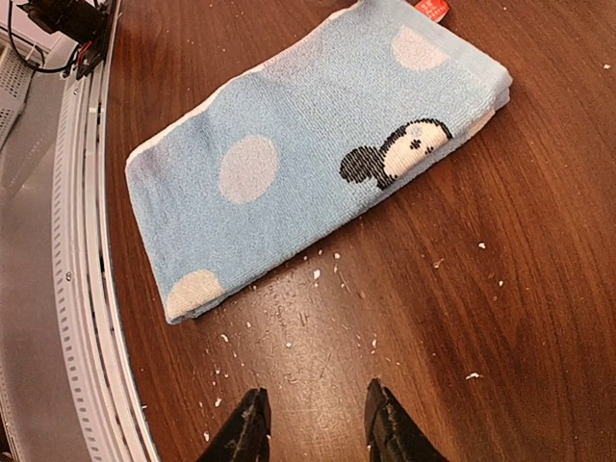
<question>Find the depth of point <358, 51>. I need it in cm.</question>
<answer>18.2 centimeters</answer>
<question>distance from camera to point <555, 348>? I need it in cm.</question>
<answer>12.6 centimeters</answer>
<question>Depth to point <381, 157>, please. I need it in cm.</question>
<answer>15.8 centimeters</answer>
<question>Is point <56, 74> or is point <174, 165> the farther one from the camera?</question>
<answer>point <56, 74></answer>
